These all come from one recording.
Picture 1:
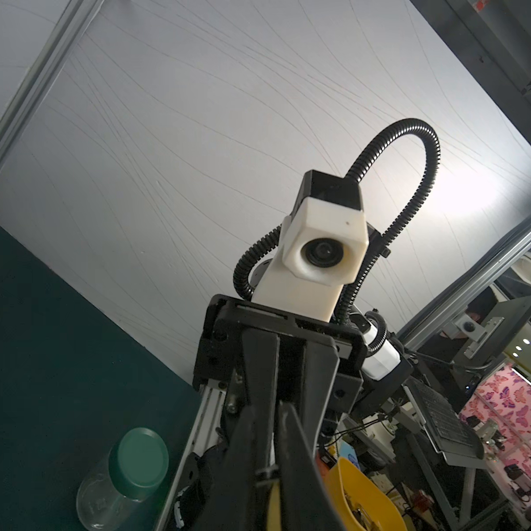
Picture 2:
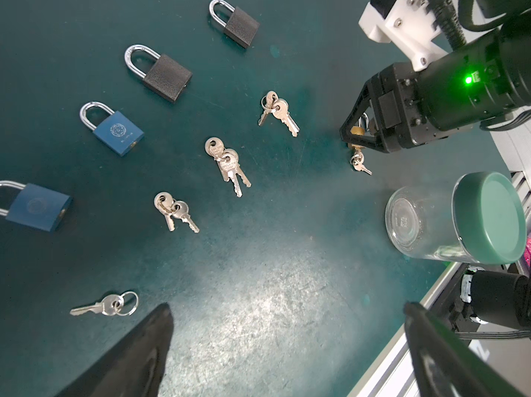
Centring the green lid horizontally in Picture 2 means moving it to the left.
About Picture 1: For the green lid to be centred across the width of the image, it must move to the right.
